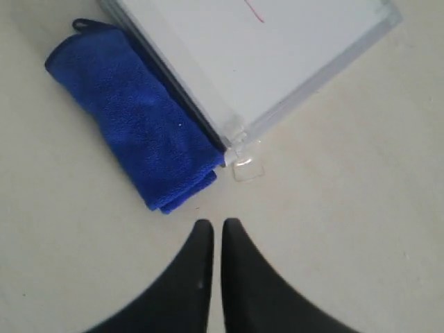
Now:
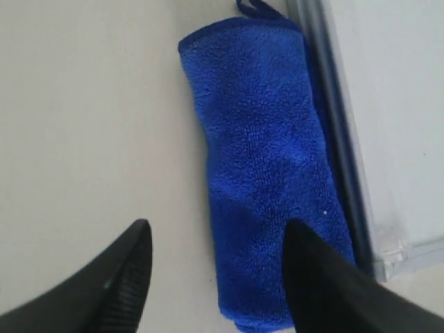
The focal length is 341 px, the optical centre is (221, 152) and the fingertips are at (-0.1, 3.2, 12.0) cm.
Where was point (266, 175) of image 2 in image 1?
[132, 117]
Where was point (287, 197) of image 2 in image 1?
[150, 123]
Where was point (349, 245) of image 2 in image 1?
[203, 136]
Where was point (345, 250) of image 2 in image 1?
[201, 139]
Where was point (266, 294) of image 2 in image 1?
[165, 180]
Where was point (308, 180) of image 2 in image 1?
[161, 111]
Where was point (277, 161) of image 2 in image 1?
[136, 107]
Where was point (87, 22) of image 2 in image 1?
out of view
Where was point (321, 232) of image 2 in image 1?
[182, 136]
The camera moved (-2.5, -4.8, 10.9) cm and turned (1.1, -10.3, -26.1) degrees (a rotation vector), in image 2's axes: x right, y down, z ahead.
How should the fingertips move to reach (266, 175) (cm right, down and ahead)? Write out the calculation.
In image 1: (132, 117)
Lens distortion: small
Without the rotation = (132, 117) rotated by (-1.1, 10.3, 26.1) degrees = (215, 103)
Parallax in y = 103 - 175 = -72 px
Pixels from centre = 103 - 152 = -49 px
Depth = (focal length · move down - pixels from centre · move ahead) / parallax = (341 · (-4.8) - (-49) · 10.9) / (-72) = (-1636.8 - (-534.1)) / (-72) = -1102.7 / (-72) = 15.3 cm
Right of the camera = (x - centre x) · depth / focal length = (266 - 221) · 15.3 / 341 = 2.0 cm
Down from the camera = (y - centre y) · depth / focal length = (175 - 152) · 15.3 / 341 = 1.0 cm
From the fingertips = (right, down, depth) - fingertips = (2.0, 1.0, 15.3) - (-0.1, 3.2, 12.0) = (2.1, -2.2, 3.3) cm
Would closing now pinch that exact spot? no
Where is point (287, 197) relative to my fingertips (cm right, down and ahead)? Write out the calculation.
In image 1: (150, 123)
Lens distortion: small
Without the rotation = (150, 123) rotated by (-1.1, 10.3, 26.1) degrees = (228, 116)
Parallax in y = 116 - 197 = -81 px
Pixels from centre = 116 - 152 = -36 px
Depth = (focal length · move down - pixels from centre · move ahead) / parallax = (341 · (-4.8) - (-36) · 10.9) / (-81) = (-1636.8 - (-392.4)) / (-81) = -1244.4 / (-81) = 15.4 cm
Right of the camera = (x - centre x) · depth / focal length = (287 - 221) · 15.4 / 341 = 3.0 cm
Down from the camera = (y - centre y) · depth / focal length = (197 - 152) · 15.4 / 341 = 2.0 cm
From the fingertips = (right, down, depth) - fingertips = (3.0, 2.0, 15.4) - (-0.1, 3.2, 12.0) = (3.1, -1.2, 3.4) cm
Would closing now pinch that exact spot? no
